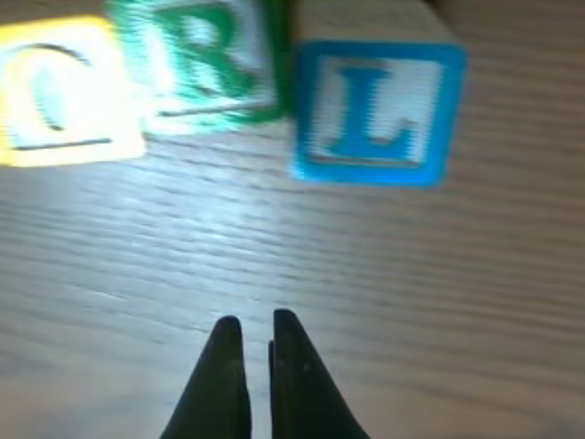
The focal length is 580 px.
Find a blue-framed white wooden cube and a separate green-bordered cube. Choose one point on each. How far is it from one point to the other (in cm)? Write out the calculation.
Blue-framed white wooden cube: at (380, 58), depth: about 10.3 cm
Separate green-bordered cube: at (197, 13), depth: about 10.1 cm
Difference in the image plane: about 3.3 cm
Depth difference = 10.3 - 10.1 = 0.2 cm
Straight-line distance = sqrt(difference in the image plane^2 + depth difference^2) = sqrt(3.3^2 + 0.2^2) = 3.3 cm
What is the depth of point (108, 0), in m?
0.101
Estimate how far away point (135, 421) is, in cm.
20.5
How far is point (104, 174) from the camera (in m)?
0.154
